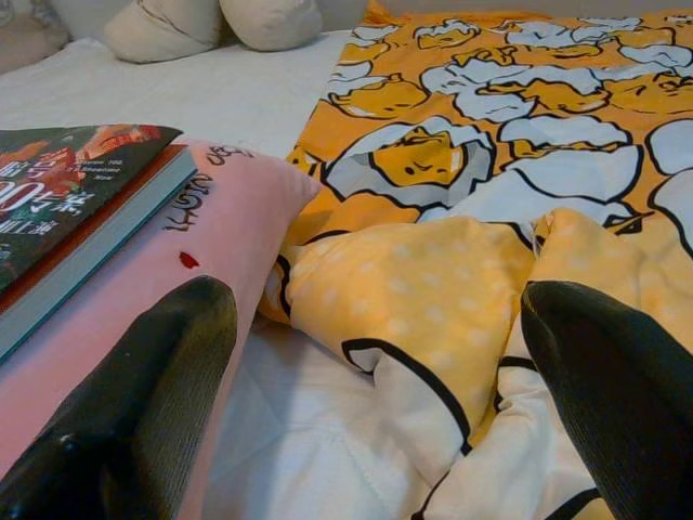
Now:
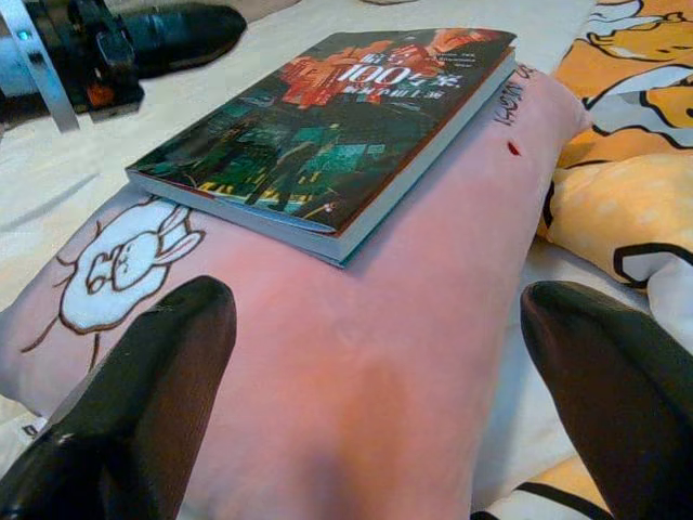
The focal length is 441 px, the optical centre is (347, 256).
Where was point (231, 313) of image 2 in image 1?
on the gripper
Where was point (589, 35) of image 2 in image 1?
[330, 95]
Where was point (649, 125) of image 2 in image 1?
[376, 187]
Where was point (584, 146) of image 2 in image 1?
[324, 214]
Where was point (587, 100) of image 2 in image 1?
[326, 163]
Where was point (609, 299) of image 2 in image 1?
on the gripper
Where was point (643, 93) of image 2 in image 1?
[371, 154]
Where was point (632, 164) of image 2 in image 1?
[350, 242]
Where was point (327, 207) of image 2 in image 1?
out of view
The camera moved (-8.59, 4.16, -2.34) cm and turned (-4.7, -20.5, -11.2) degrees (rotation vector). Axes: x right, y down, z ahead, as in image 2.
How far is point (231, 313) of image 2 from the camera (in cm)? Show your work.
In image 1: it moves with the camera, so can't triangulate
Depth ≈ 10.3 cm
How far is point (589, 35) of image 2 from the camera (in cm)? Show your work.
In image 1: (330, 95)
Lens distortion: small
With the camera's turn undone = (330, 95) rotated by (4.7, 20.5, 11.2) degrees = (534, 56)
Parallax in x = 534 - 589 = -55 px
Pixels from centre = 534 - 347 = 187 px
Depth = (focal length · move right - pixels from centre · move ahead) / parallax = (441 · (-8.59) - 187 · (-2.34)) / (-55) = (-3788.19 - (-437.58)) / (-55) = -3350.61 / (-55) = 60.9 cm
